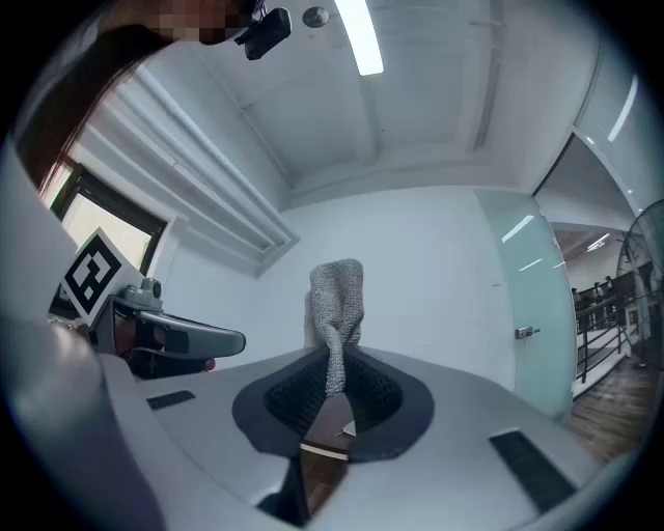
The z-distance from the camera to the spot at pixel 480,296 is 1.06 m.
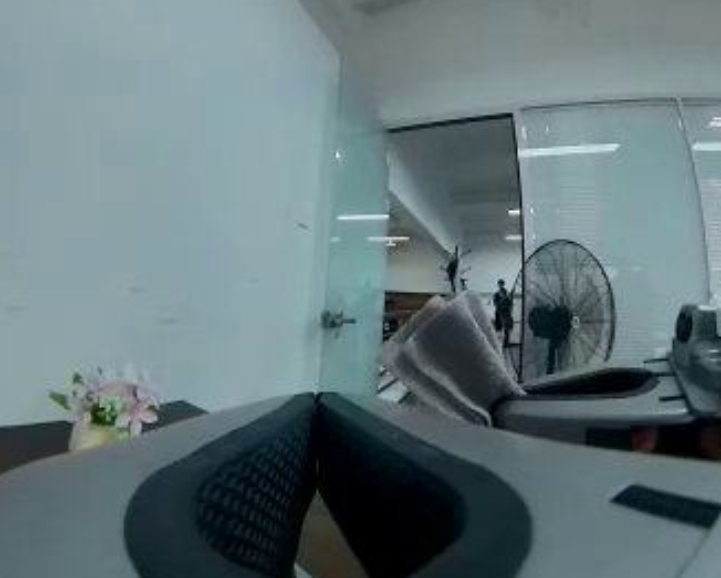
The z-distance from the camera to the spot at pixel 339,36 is 2.38 m.
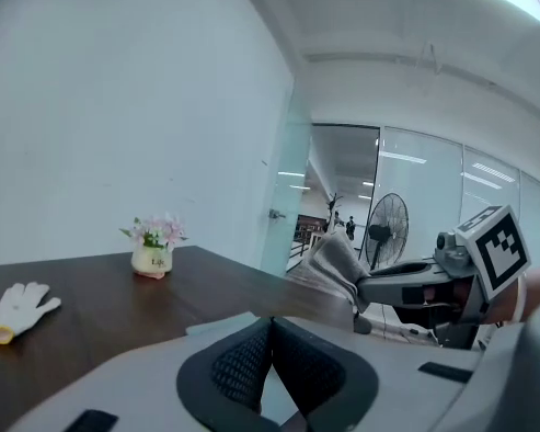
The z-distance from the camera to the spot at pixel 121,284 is 0.34 m.
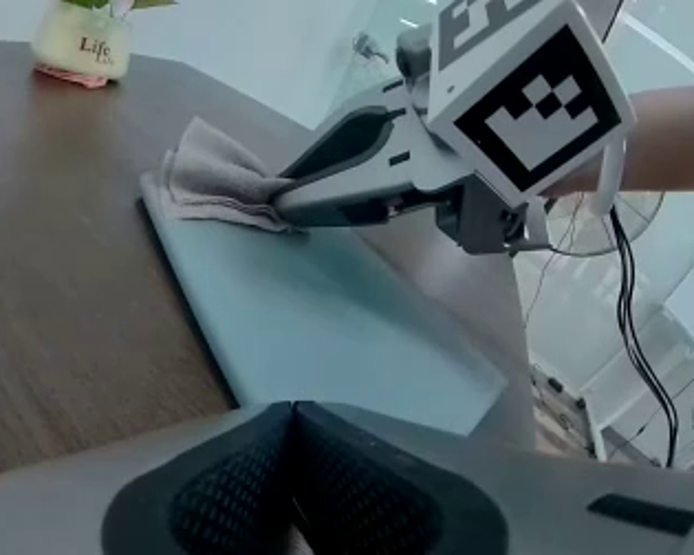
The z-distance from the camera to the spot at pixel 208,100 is 0.45 m.
